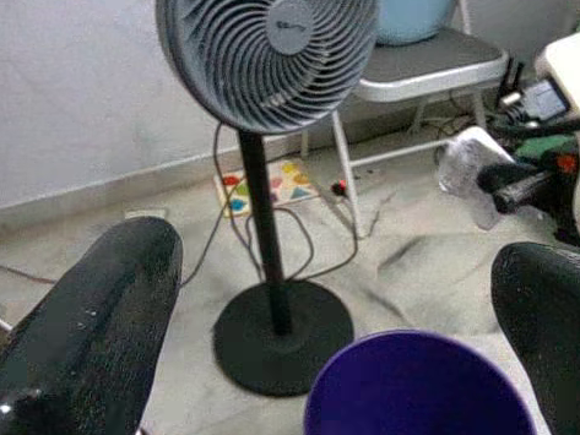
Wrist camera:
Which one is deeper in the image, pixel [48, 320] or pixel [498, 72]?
Depth comparison of pixel [498, 72] and pixel [48, 320]: the farther is pixel [498, 72].

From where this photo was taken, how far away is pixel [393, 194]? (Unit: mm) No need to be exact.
In this image, the depth of pixel [393, 194] is roughly 1316 mm.

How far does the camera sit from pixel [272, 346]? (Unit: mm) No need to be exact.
Pixel [272, 346] sits 964 mm from the camera.

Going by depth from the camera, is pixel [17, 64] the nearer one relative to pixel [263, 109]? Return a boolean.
false

